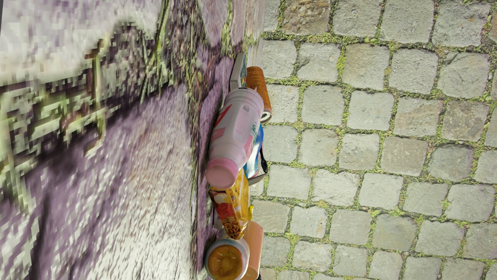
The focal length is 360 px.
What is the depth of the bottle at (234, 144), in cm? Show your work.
Endpoints: (247, 87), (218, 188)
True size: about 15.5 cm
Apparent size = sqrt((247 - 218)^2 + (188 - 87)^2) = 105 px
Depth = focal length * true size / apparent size = 360 * 15.5 / 105 = 53.1 cm
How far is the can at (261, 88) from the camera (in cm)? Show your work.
Endpoints: (251, 66), (265, 122)
True size: about 14.5 cm
Apparent size = sqrt((265 - 251)^2 + (122 - 66)^2) = 58 px
Depth = focal length * true size / apparent size = 360 * 14.5 / 58 = 90.0 cm
